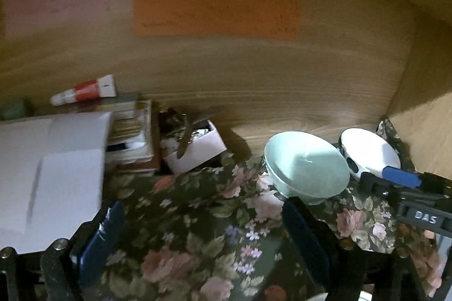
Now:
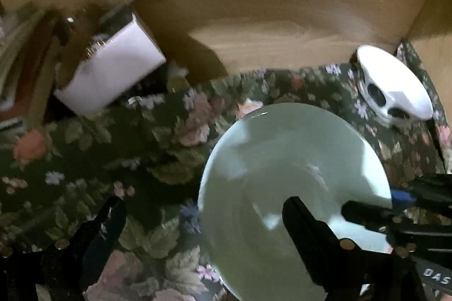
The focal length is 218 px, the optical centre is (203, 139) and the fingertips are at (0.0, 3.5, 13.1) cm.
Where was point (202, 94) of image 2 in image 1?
[241, 168]
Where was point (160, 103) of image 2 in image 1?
[221, 171]
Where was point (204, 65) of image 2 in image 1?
[241, 150]
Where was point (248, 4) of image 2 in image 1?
[269, 112]
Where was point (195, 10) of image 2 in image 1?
[238, 116]
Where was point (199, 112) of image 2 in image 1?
[238, 178]
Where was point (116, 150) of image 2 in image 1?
[197, 193]
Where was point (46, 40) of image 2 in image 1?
[155, 122]
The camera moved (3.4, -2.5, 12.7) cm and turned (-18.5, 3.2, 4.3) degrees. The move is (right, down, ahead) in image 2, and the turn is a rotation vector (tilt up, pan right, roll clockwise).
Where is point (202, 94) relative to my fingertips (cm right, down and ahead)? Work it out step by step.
Same point in image 1: (241, 168)
Lens distortion: small
With the camera's turn undone = (241, 168) rotated by (18.5, -3.2, -4.3) degrees = (228, 95)
Shift in x = 228 - 202 = 26 px
Pixels from centre = 228 - 203 = 25 px
Depth = (focal length · move right - pixels from centre · move ahead) / shift = (218 · 3.4 - 25 · 12.7) / 26 = (741.2 - 317.5) / 26 = 423.7 / 26 = 16.3 cm
Right of the camera = (x - centre x) · depth / focal length = (202 - 203) · 16.3 / 218 = -0.1 cm
Down from the camera = (y - centre y) · depth / focal length = (94 - 139) · 16.3 / 218 = -3.4 cm
From the fingertips = (right, down, depth) - fingertips = (-0.1, -3.4, 16.3) - (0.0, 3.5, 13.1) = (-0.1, -6.9, 3.2) cm
Would the fingertips close on that exact spot? no
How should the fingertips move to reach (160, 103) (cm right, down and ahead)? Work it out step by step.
Same point in image 1: (221, 171)
Lens distortion: small
With the camera's turn undone = (221, 171) rotated by (18.5, -3.2, -4.3) degrees = (208, 99)
Shift in x = 208 - 160 = 48 px
Pixels from centre = 208 - 203 = 5 px
Depth = (focal length · move right - pixels from centre · move ahead) / shift = (218 · 3.4 - 5 · 12.7) / 48 = (741.2 - 63.5) / 48 = 677.7 / 48 = 14.1 cm
Right of the camera = (x - centre x) · depth / focal length = (160 - 203) · 14.1 / 218 = -2.8 cm
Down from the camera = (y - centre y) · depth / focal length = (103 - 139) · 14.1 / 218 = -2.3 cm
From the fingertips = (right, down, depth) - fingertips = (-2.8, -2.3, 14.1) - (0.0, 3.5, 13.1) = (-2.8, -5.8, 1.0) cm
Would the fingertips close on that exact spot? no
